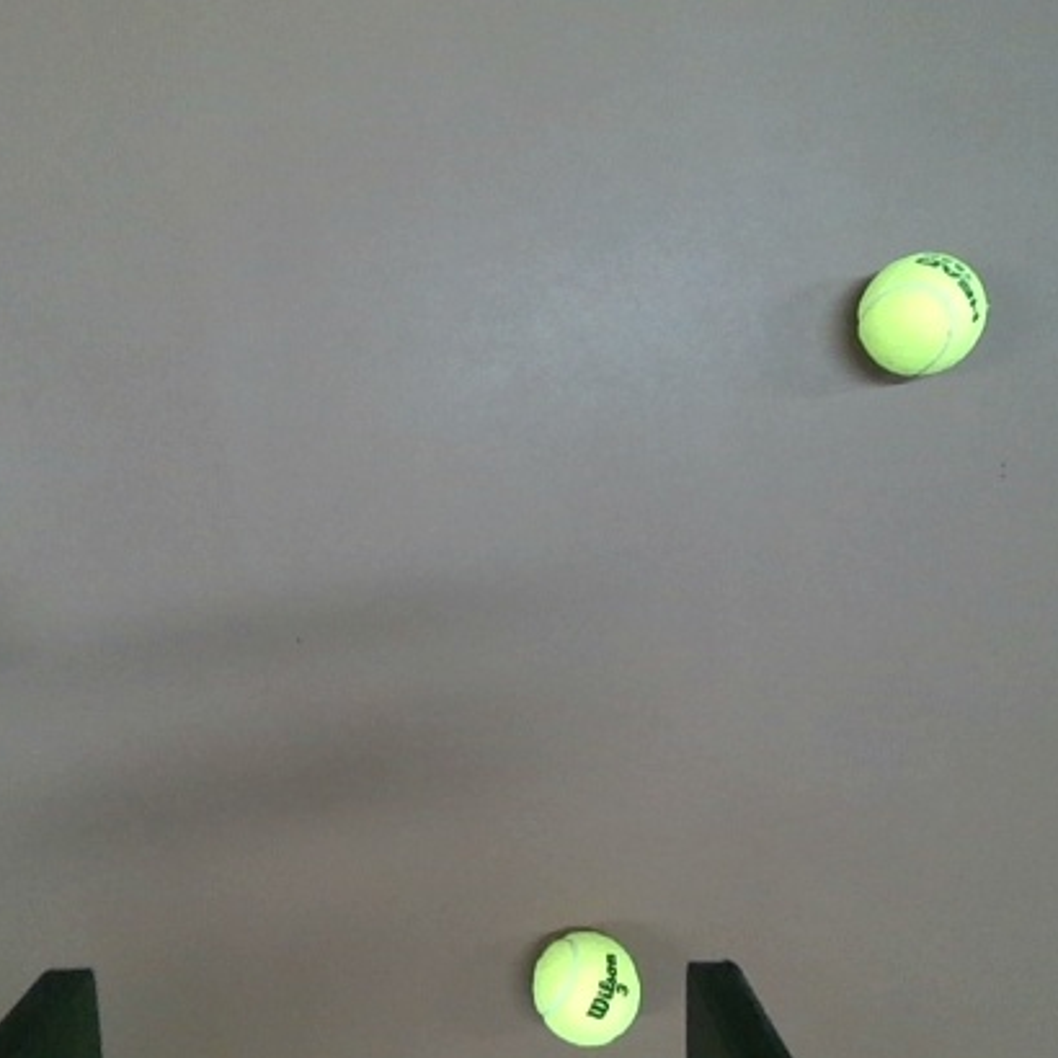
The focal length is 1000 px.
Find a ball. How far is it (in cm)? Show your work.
Pixel: (922, 316)
Opposite edges: (922, 254), (922, 375)
Apparent size = 375 - 254 = 121 px
Actual size ≈ 6.5 cm
Distance from the camera = focal length · actual size / apparent size = 1000 · 6.5 / 121 = 53.7 cm
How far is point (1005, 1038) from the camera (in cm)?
67.4
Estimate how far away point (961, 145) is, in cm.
57.3
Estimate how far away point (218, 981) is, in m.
0.677
